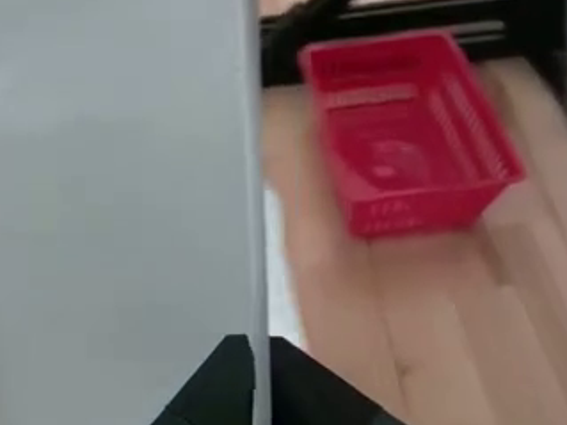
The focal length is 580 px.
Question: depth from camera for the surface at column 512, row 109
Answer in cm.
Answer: Approx. 49.6 cm

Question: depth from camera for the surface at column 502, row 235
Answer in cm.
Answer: Approx. 41.5 cm

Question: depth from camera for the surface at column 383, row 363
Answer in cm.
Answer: Approx. 35.2 cm

